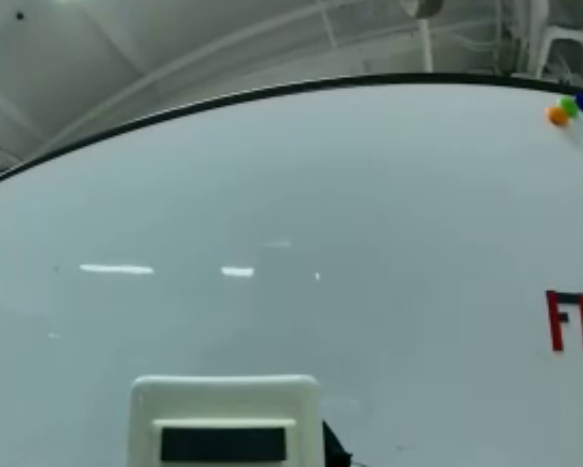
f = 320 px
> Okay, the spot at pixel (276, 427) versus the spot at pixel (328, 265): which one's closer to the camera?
The spot at pixel (276, 427), by the look of it.
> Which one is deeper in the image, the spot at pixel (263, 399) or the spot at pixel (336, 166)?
The spot at pixel (336, 166) is more distant.
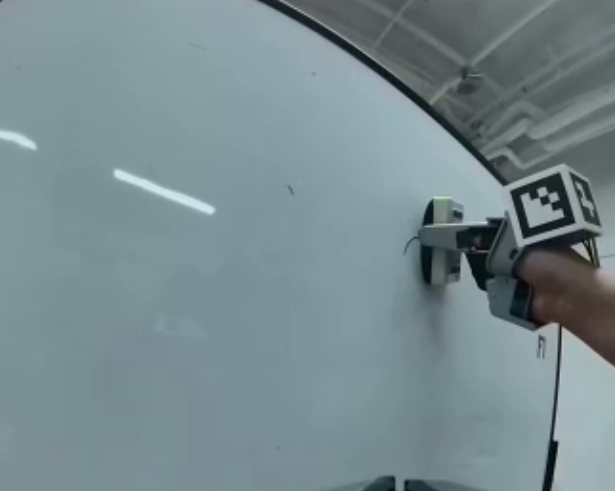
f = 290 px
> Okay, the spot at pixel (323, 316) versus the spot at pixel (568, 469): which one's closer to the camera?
The spot at pixel (323, 316), by the look of it.
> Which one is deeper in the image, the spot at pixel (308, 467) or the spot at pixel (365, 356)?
The spot at pixel (365, 356) is more distant.
